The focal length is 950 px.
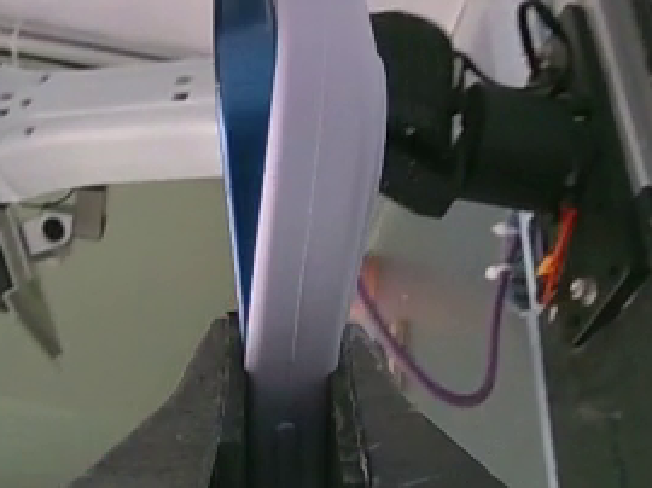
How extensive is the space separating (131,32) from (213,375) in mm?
771

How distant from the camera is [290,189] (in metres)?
0.108

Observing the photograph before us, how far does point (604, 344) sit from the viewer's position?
1.459ft

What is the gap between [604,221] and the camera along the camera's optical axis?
452 mm

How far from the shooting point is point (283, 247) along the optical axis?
11.1cm

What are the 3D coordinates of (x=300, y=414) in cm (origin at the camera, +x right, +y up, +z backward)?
(-0.3, -2.2, -12.1)

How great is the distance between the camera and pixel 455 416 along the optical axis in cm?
64.5

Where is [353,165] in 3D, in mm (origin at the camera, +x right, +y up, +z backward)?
(3, 9, -108)

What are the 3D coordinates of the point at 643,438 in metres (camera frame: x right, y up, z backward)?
(0.132, -0.081, -0.396)

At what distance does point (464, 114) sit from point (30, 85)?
23.7 centimetres

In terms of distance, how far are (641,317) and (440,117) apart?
130 mm

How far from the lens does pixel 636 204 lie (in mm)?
433

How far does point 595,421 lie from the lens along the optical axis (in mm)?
438

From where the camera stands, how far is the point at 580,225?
1.567 feet

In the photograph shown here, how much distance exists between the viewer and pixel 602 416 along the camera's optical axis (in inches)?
16.95

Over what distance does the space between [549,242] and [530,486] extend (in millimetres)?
129
